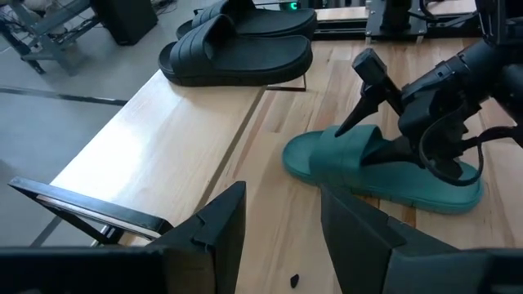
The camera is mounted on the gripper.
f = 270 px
<question>Are the gripper and the black slide at x=216, y=57 aligned to within 4 cm? Answer yes or no.</question>
<answer>No.</answer>
<question>Along the line the hand is pointing, how far ahead of the fingertips does the black slide at x=216, y=57 lie? A rough figure will do.</question>
<answer>About 28 cm.</answer>
<question>How far do I shift left or right to line up with the teal slide at x=322, y=156? A rough figure will do.</question>
<answer>Right 7 cm.</answer>
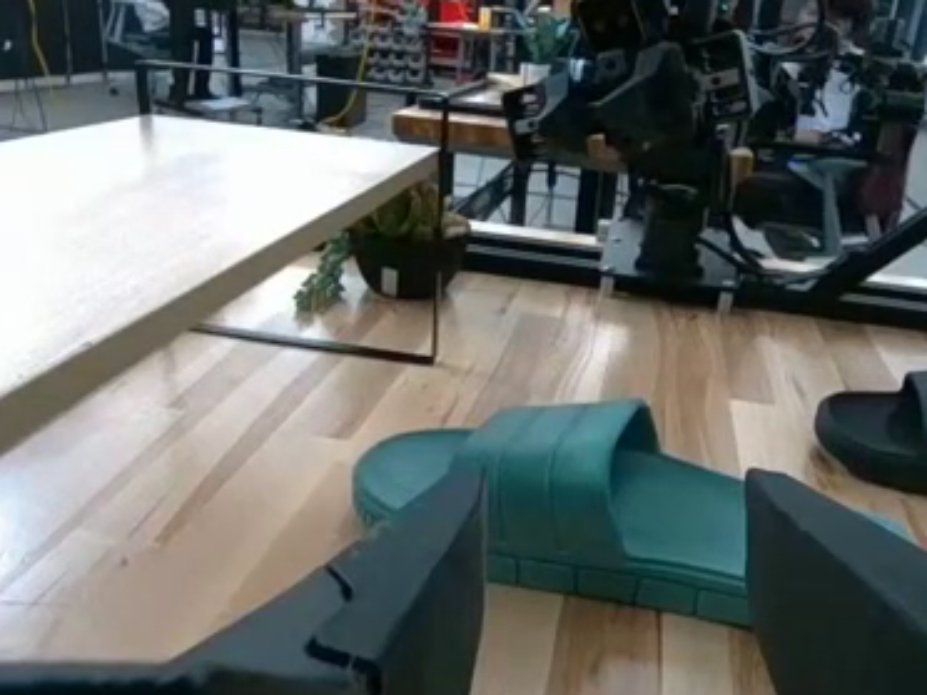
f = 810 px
<question>Along the line the hand is pointing, how far ahead of the fingertips does the teal slide at x=616, y=524 lie? A rough figure will do.</question>
<answer>About 21 cm.</answer>
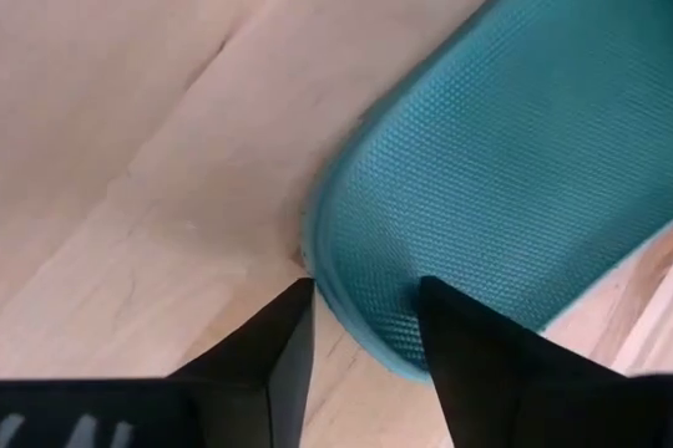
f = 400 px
<question>Along the line the hand is pointing, how far ahead of the fingertips does the shelved teal slide at x=532, y=154 lie? A rough figure will do.</question>
<answer>About 2 cm.</answer>
